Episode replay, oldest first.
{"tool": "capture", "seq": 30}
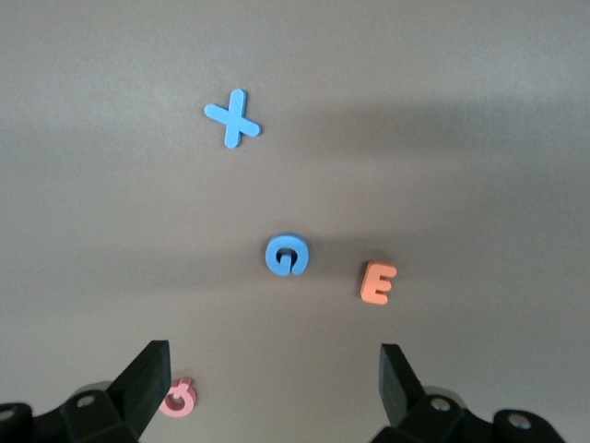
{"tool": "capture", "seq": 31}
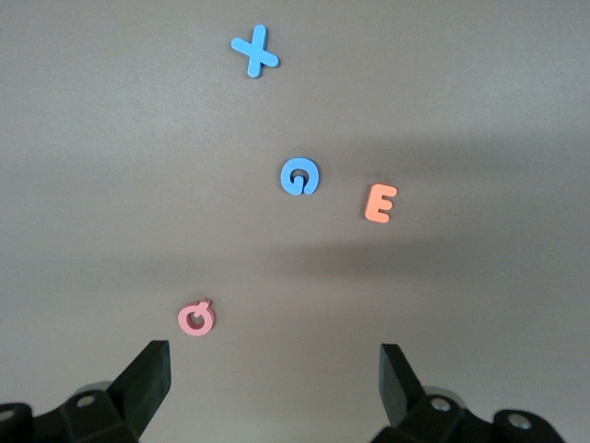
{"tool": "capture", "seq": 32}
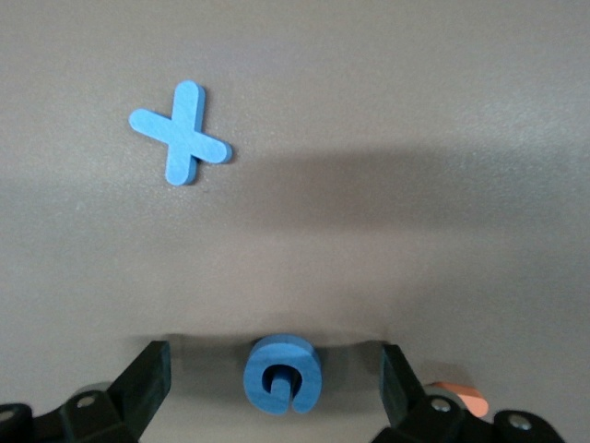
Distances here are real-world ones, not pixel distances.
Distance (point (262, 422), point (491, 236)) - 4.8 inches
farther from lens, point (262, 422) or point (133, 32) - point (262, 422)
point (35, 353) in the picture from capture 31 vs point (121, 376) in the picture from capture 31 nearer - point (121, 376) in the picture from capture 31
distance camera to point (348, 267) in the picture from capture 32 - 5.6 inches
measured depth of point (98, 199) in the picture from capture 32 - 5.6 inches
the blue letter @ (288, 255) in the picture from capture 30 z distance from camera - 10.4 inches
